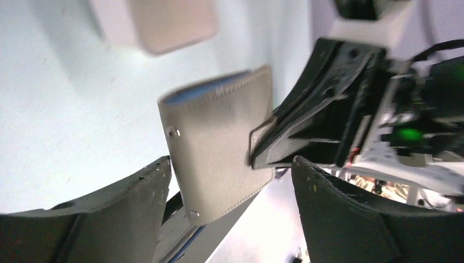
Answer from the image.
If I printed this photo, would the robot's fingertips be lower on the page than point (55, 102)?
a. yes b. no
a. yes
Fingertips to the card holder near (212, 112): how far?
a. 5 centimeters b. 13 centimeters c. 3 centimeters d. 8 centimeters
c. 3 centimeters
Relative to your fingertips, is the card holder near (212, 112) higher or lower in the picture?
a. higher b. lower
a. higher
